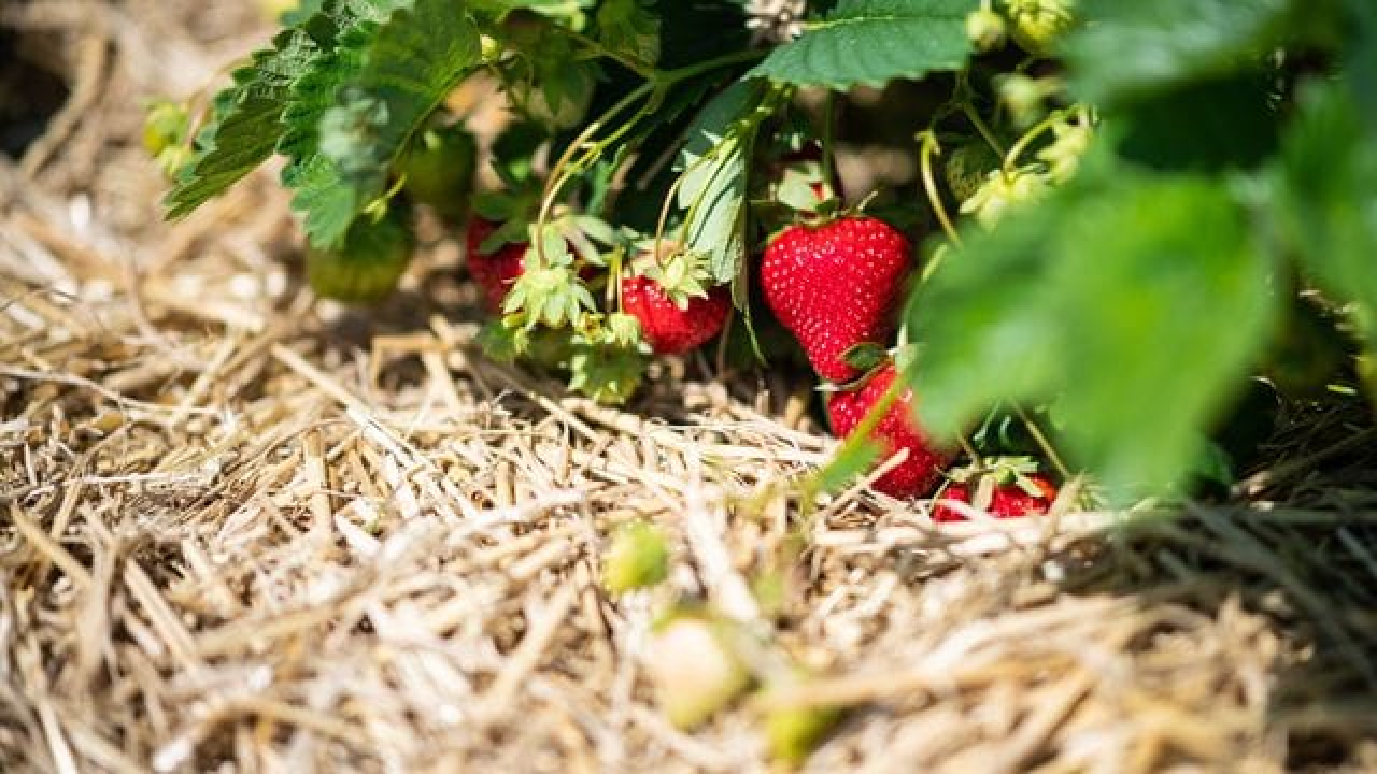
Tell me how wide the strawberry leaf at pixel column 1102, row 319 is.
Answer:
0.065 m
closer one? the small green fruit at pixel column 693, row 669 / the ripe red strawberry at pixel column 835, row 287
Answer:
the small green fruit
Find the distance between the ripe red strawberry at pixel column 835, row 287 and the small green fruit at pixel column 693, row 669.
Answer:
0.109 m
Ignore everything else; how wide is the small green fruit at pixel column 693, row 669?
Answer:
0.018 m
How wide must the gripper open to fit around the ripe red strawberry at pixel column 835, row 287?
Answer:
0.035 m
